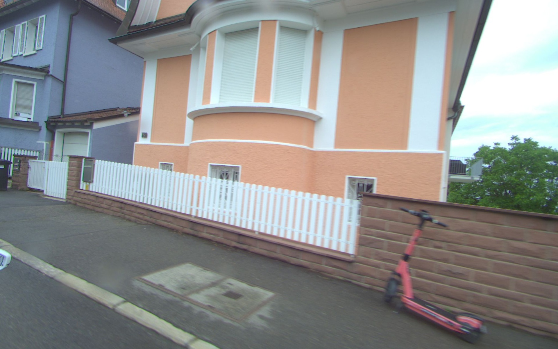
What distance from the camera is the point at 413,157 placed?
581cm

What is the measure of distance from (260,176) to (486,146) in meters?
26.5

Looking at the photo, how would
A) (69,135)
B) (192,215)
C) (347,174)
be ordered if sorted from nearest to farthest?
(192,215), (347,174), (69,135)

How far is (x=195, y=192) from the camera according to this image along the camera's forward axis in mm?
5899

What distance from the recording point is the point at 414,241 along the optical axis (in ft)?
11.6

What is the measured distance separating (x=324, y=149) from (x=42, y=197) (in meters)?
8.38

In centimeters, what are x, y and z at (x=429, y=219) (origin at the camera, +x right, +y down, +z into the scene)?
(180, 43, 347)

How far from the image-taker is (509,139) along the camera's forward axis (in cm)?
2307

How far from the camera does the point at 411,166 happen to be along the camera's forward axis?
5797mm

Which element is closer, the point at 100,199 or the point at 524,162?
the point at 100,199

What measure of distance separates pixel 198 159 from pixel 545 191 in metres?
29.2

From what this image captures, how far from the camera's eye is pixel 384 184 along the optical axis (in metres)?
6.02

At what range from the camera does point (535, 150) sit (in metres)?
21.5

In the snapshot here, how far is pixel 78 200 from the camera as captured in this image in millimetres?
7625

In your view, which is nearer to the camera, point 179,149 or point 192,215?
point 192,215

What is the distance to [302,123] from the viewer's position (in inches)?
257

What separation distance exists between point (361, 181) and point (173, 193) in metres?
4.19

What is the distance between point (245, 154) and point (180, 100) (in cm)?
379

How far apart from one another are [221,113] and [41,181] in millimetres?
6559

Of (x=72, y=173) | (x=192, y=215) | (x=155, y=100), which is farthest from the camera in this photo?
(x=155, y=100)

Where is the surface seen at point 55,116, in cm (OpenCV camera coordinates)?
(-984, -277, 1254)

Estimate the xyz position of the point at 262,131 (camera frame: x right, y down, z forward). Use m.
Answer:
(-0.40, -1.11, 6.47)

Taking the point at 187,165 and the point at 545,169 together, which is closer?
the point at 187,165
